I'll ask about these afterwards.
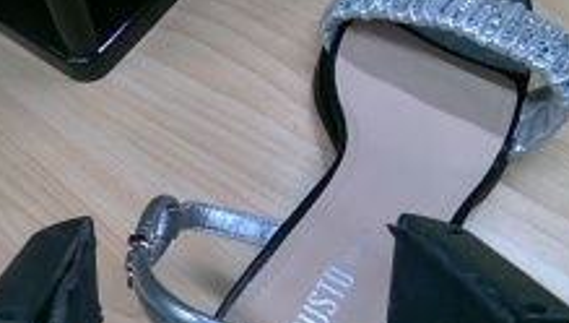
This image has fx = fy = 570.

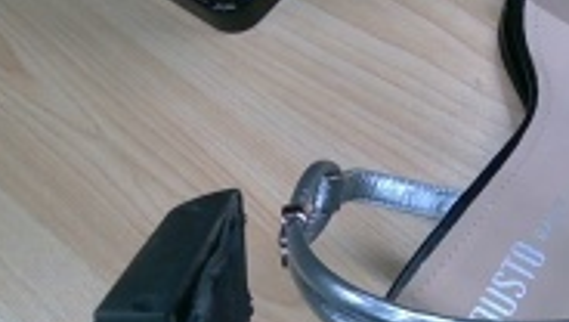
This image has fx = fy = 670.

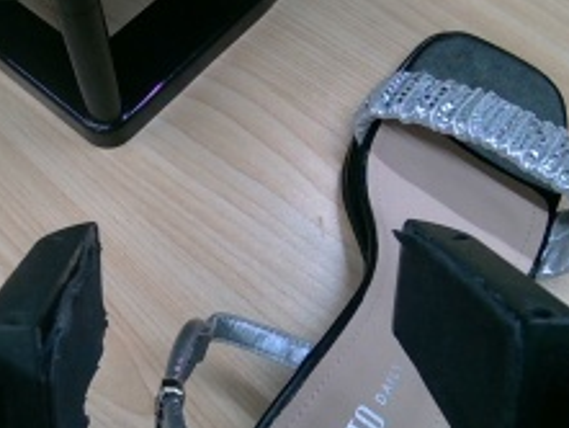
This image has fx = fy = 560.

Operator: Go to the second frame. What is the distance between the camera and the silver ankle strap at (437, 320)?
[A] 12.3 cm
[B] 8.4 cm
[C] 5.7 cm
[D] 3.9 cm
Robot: A
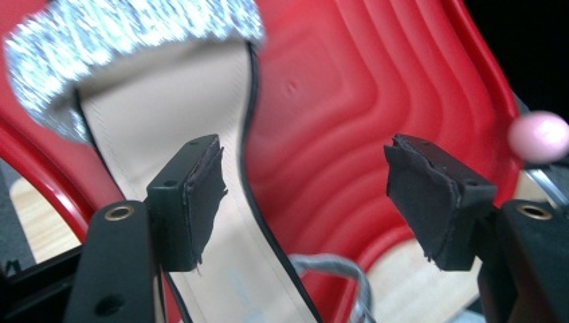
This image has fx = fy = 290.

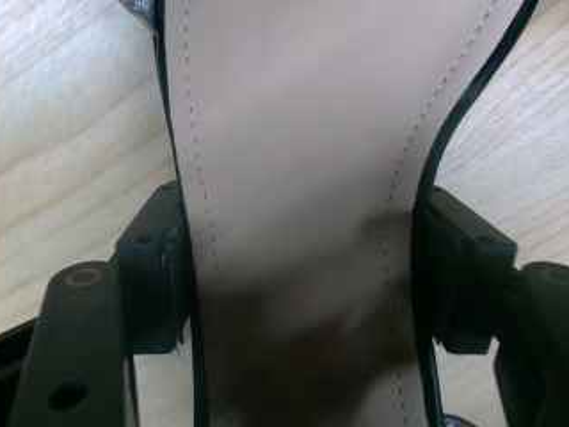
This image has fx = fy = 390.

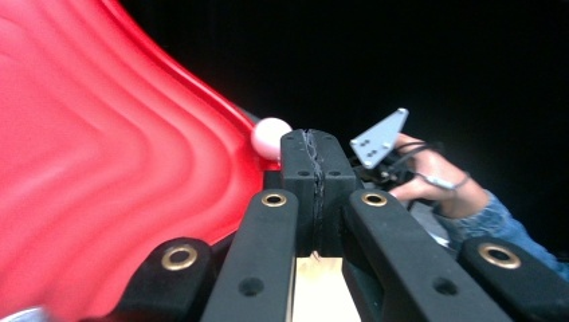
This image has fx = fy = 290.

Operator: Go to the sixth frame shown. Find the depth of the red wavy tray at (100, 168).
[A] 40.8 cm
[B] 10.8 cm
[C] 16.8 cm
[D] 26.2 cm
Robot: C
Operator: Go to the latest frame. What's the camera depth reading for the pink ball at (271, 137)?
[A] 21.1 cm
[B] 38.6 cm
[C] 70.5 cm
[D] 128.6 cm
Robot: A
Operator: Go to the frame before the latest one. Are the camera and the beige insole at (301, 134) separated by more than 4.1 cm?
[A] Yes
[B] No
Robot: A
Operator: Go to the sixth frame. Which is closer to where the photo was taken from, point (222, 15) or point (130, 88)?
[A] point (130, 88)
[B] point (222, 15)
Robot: A
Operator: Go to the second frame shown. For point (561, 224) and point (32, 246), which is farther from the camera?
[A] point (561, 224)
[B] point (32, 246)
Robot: B
